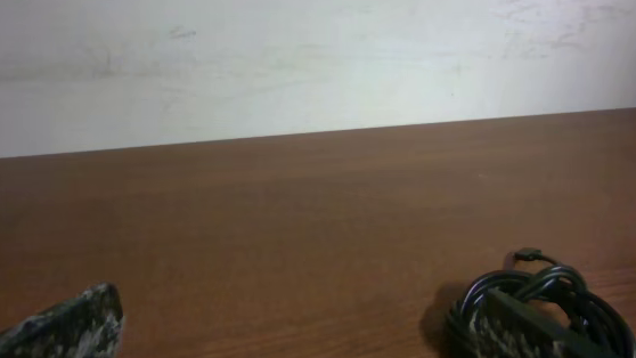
The white wall at (282, 48) is how far from the camera? Answer in a sentence.
From the viewpoint of this photo, the white wall at (282, 48) is 56.5 centimeters away.

I'd like the distance from the camera to point (86, 104). Answer in a sentence.
Point (86, 104) appears at a camera distance of 54.2 centimeters.

How much more depth does point (417, 192) have than point (516, 259)? Answer in a sentence.
From the camera, point (417, 192) is more distant than point (516, 259) by 10.9 centimeters.

Find the distance between point (109, 139) and the white wall at (282, 48). Answer in a sentence.
The straight-line distance between point (109, 139) and the white wall at (282, 48) is 30.9 centimeters.

Need depth of point (109, 139) from the camera. Answer in a sentence.
Point (109, 139) lies at roughly 57.6 centimeters from the camera.

